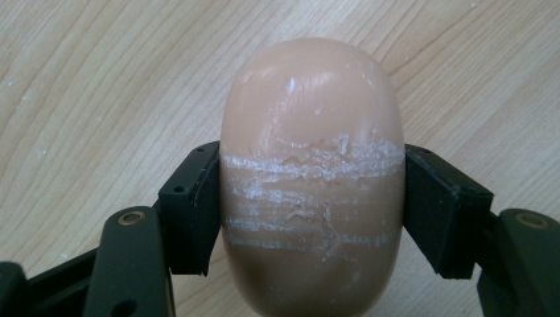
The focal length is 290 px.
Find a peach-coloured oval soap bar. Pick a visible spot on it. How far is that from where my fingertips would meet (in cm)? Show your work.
Where the fingertips would meet: pixel (304, 177), depth ≈ 11.4 cm
Peach-coloured oval soap bar: pixel (312, 148), depth ≈ 7.0 cm
Ahead = object depth − fingertip depth = 7.0 − 11.4 = -4.4 cm
Right of the fingertips ≈ -0.2 cm
Down from the fingertips ≈ -1.0 cm
Distance = √(ahead² + right² + down²) = √((-4.4)² + (-0.2)² + (-1.0)²) = 4.5 cm
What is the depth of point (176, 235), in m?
0.067
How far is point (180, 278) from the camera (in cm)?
13.4
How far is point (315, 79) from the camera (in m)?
0.071
